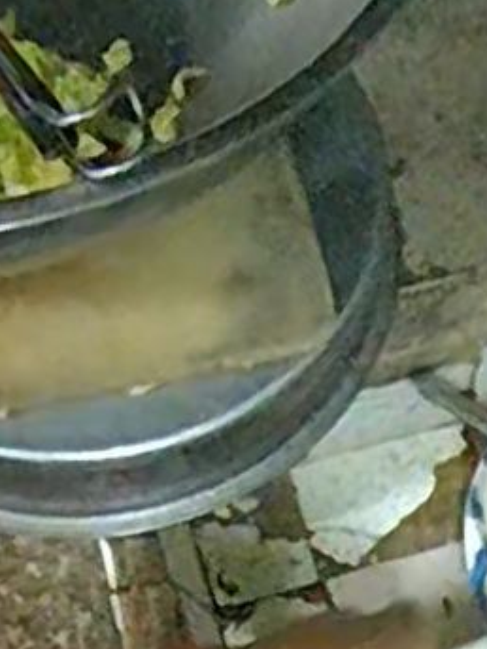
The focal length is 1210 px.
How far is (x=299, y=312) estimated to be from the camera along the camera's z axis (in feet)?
1.724

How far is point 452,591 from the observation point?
0.666 meters

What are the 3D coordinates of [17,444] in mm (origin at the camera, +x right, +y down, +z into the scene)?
(-94, 50, 510)

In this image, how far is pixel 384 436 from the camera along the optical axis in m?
0.697

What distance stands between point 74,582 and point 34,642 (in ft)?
0.101

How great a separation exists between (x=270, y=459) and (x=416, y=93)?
0.761 feet

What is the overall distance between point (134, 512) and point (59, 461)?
0.064m

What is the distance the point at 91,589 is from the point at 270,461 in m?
0.101

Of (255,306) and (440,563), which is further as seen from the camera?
(440,563)

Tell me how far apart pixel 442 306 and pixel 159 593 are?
0.657 feet

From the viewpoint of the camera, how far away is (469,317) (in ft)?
2.049

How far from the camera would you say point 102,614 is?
0.554 metres

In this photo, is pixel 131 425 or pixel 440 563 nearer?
pixel 131 425

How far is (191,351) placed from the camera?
0.526m

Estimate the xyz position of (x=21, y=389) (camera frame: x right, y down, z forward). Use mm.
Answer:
(-93, 27, 517)

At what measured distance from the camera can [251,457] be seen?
56.9 cm

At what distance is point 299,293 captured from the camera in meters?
0.530

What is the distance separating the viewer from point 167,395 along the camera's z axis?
0.523 m

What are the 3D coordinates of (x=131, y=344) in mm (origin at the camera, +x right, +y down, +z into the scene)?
(-49, 9, 528)

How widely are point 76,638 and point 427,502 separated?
0.746ft
